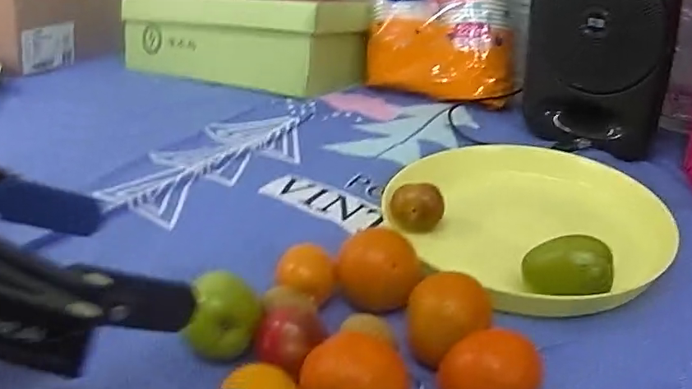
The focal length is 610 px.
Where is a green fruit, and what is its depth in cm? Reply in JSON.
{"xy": [572, 265], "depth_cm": 29.5}
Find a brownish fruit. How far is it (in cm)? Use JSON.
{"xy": [417, 206], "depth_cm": 36.4}
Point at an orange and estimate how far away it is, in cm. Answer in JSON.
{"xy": [352, 377], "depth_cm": 21.5}
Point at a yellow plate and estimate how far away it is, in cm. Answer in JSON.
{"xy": [512, 198], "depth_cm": 41.4}
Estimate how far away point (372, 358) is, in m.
0.220
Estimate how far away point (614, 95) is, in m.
0.467
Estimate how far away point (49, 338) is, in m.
0.151
